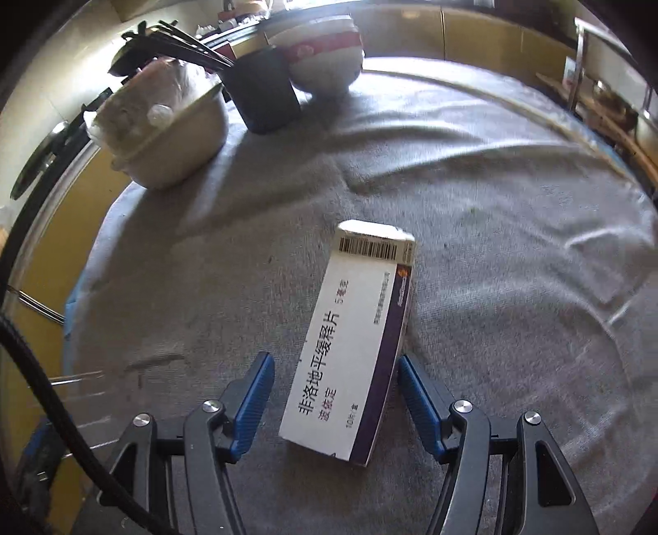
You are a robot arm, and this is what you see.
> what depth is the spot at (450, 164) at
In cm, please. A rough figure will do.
The camera is 17 centimetres from the spot at (450, 164).
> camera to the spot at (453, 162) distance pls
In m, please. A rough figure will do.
0.17 metres or so.
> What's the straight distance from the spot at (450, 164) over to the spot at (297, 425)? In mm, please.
~214 millimetres
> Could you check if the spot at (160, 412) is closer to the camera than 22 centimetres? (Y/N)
Y
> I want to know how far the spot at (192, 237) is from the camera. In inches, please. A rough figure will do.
That's 8 inches.
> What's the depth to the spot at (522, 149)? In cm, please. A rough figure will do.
I'd estimate 17 centimetres.
